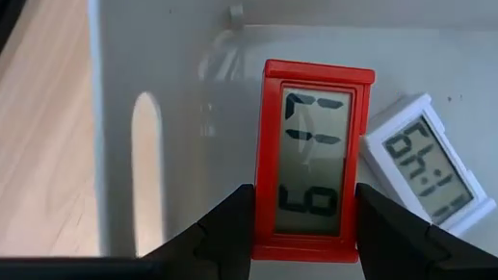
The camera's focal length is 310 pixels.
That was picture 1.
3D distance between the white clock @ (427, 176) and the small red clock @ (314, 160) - 75 mm
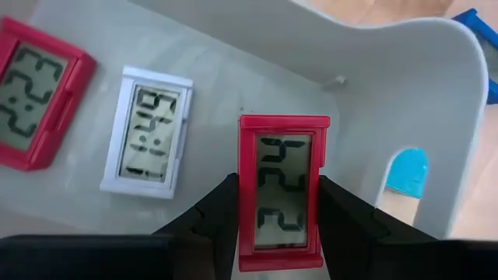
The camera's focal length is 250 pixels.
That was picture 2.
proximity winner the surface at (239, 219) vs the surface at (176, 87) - the surface at (239, 219)
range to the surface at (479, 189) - 184 mm
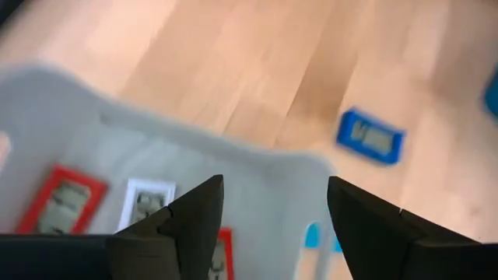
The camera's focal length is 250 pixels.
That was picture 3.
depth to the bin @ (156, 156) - 203 mm
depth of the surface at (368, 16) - 284 mm
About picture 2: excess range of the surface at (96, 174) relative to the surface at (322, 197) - 43 mm
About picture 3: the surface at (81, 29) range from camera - 212 mm
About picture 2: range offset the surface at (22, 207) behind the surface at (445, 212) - 44 mm
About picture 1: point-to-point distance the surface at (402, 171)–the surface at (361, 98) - 60 mm
